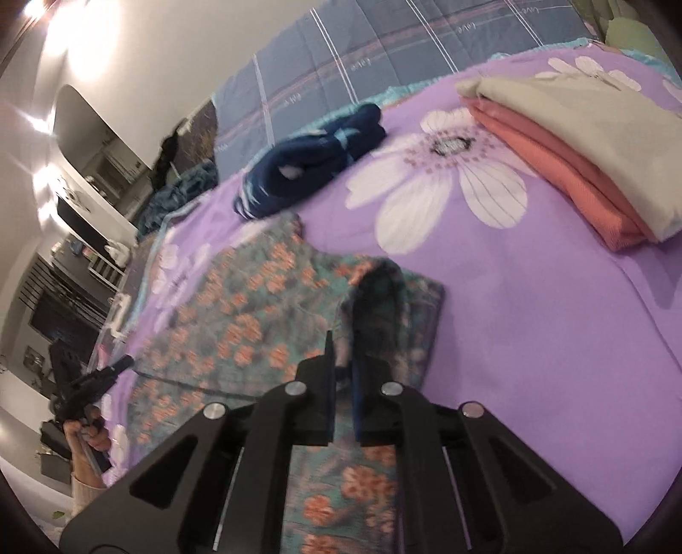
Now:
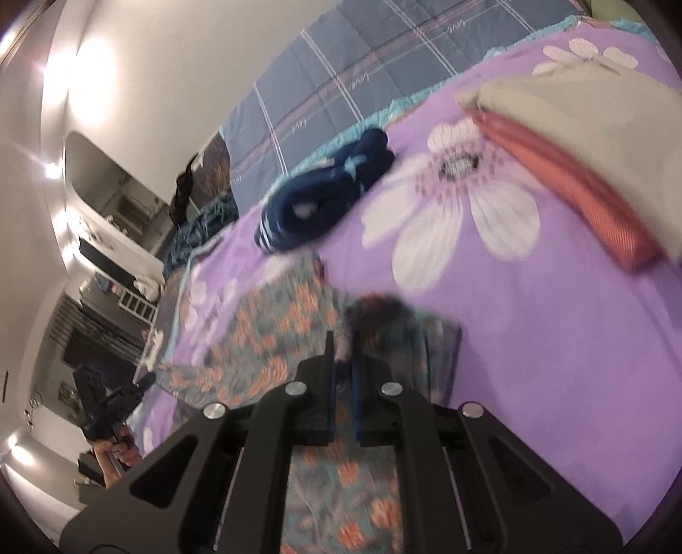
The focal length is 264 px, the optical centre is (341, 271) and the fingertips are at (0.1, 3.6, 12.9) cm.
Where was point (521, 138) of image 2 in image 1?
[516, 127]
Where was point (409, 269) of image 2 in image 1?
[393, 231]
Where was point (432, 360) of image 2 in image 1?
[414, 318]
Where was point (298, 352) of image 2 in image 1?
[269, 309]
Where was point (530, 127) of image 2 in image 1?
[529, 115]
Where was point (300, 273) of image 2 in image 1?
[278, 232]
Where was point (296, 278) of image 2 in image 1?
[273, 237]
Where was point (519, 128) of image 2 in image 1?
[517, 116]
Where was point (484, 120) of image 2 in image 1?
[481, 109]
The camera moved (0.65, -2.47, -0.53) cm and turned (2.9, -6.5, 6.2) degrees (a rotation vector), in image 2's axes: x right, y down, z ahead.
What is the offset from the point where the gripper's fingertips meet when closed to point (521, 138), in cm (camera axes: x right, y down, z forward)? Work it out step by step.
In image 1: (516, 127)
Lens distortion: too large to triangulate
Estimated depth ≈ 16.1 cm
Right of the camera ≈ 15.0 cm
Down from the camera ≈ -11.1 cm
Offset = (right, down, depth) - fingertips = (15.0, -11.1, 16.1) - (0.1, 3.6, 12.9) = (14.9, -14.7, 3.2) cm
Is that point where the fingertips would close? no
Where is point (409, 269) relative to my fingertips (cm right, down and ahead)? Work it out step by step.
In image 1: (393, 231)
Lens distortion: small
Corrected for the turn = (393, 231) rotated by (-2.9, 6.5, -6.2) degrees = (420, 237)
Parallax in y = 237 - 269 = -32 px
Pixels from centre = 237 - 271 = -34 px
Depth = (focal length · move down - pixels from centre · move ahead) / parallax = (264 · (-2.47) - (-34) · (-0.53)) / (-32) = (-652.08 - 18.02) / (-32) = -670.1 / (-32) = 20.9 cm
Right of the camera = (x - centre x) · depth / focal length = (409 - 341) · 20.9 / 264 = 5.4 cm
Down from the camera = (y - centre y) · depth / focal length = (269 - 271) · 20.9 / 264 = -0.2 cm
Offset = (right, down, depth) - fingertips = (5.4, -0.2, 20.9) - (0.1, 3.6, 12.9) = (5.3, -3.8, 8.0) cm
Is that point where the fingertips would close? no
